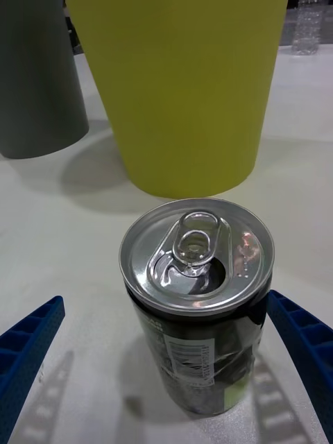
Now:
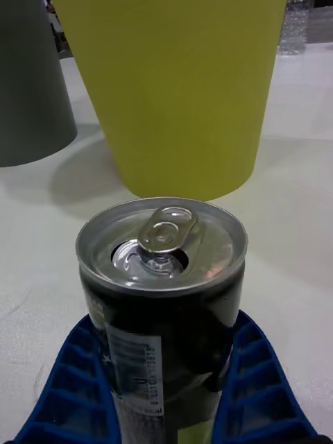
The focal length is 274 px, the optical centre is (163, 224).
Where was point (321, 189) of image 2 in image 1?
[317, 189]
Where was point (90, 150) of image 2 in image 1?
[100, 145]
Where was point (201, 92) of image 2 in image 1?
[202, 95]
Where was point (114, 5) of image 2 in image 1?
[123, 15]
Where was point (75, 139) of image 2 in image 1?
[87, 134]
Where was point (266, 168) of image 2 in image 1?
[267, 167]
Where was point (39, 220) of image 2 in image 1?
[50, 209]
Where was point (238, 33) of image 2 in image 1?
[238, 41]
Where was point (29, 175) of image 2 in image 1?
[42, 167]
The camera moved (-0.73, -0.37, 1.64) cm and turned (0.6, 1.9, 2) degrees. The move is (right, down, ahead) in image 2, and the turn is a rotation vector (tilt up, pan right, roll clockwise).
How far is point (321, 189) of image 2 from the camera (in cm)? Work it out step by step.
Match in image 1: (317, 189)
Lens distortion: small
Corrected for the turn = (317, 189) rotated by (-0.6, -1.9, -2) degrees = (304, 187)
Shift in x = 304 − 321 = -17 px
Pixels from centre = 304 − 163 = 141 px
Depth = (focal length × move right − pixels from centre × move ahead) ÷ shift = (274 × (-0.73) − 141 × 1.64) ÷ (-17) = (-200.02 − 231.24) ÷ (-17) = -431.26 ÷ (-17) = 25.4 cm
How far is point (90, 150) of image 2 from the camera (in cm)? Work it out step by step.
Match in image 1: (100, 145)
Lens distortion: small
Corrected for the turn = (100, 145) rotated by (-0.6, -1.9, -2) degrees = (88, 150)
Shift in x = 88 − 90 = -2 px, too small to triangulate
Depth by eye ≈ 39.1 cm
